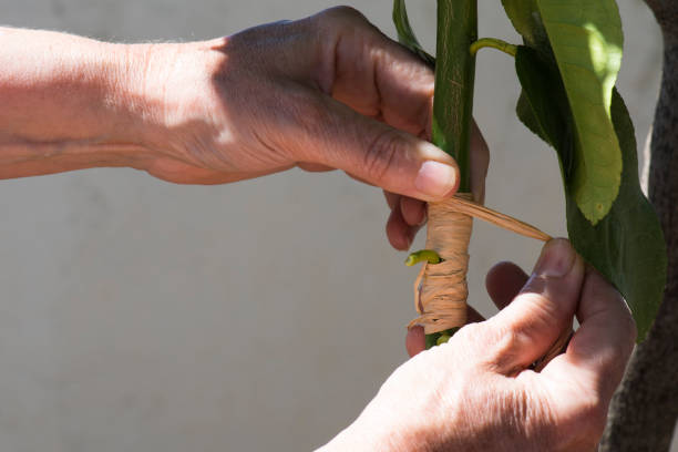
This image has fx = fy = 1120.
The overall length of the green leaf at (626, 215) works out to 12 cm.
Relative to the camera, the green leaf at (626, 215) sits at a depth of 45 cm.
